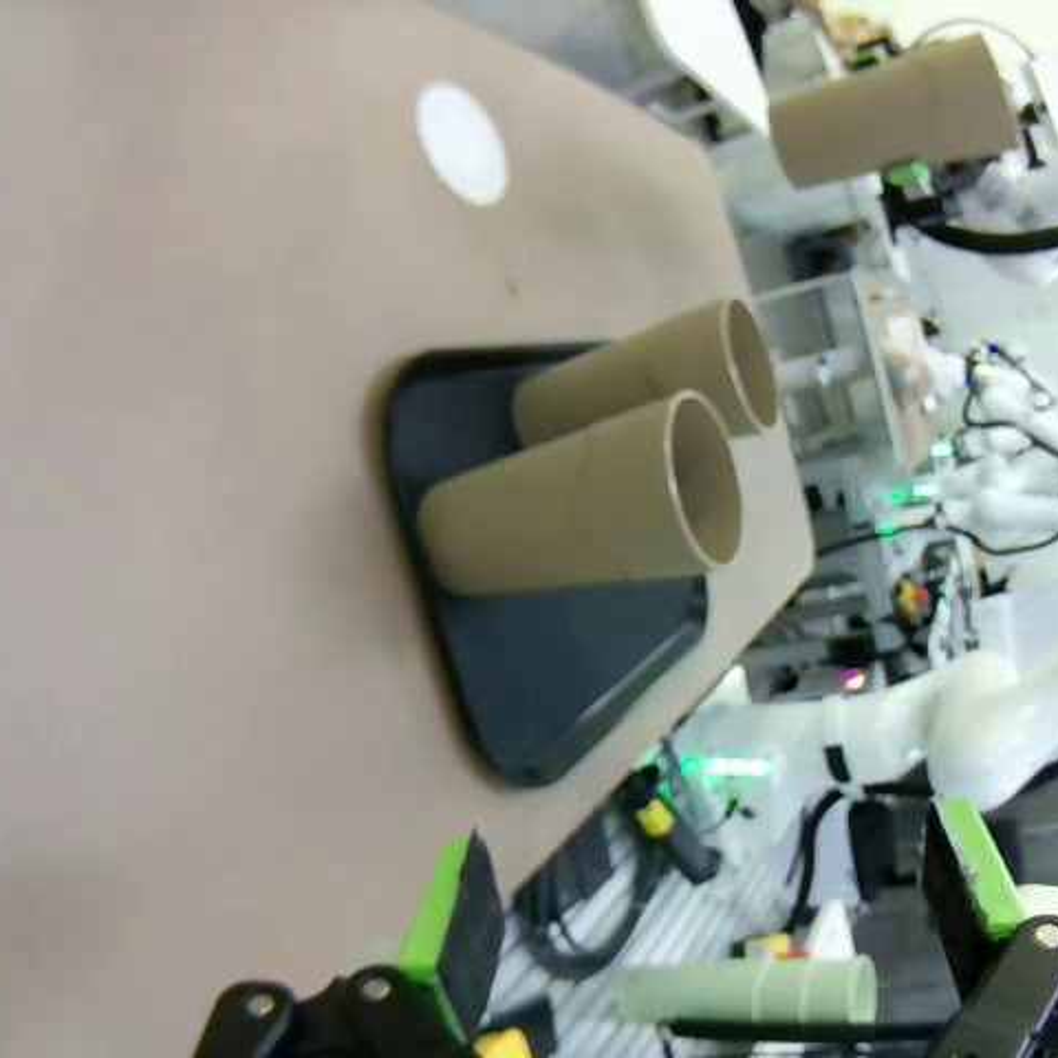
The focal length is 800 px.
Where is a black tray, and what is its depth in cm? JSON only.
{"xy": [549, 666], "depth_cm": 50.6}
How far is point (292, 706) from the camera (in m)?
0.331
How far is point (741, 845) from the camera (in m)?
0.970
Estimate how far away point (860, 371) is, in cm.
219.3
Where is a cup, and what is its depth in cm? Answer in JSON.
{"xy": [706, 351], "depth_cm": 44.0}
